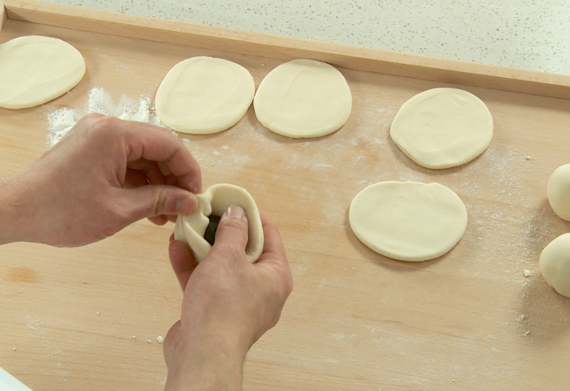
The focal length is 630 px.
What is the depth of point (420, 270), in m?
0.62
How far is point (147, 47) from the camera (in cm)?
75.4
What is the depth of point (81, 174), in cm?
49.5
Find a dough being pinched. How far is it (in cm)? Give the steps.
Location: (218, 207)
Endpoints: (176, 224), (259, 215)
Size in pixels = √((259 − 176)² + (224 − 215)²) = 83 px
Actual size ≈ 7.0 cm
Distance = focal length × actual size / size in pixels = 630 × 7.0 / 83 = 53.1 cm
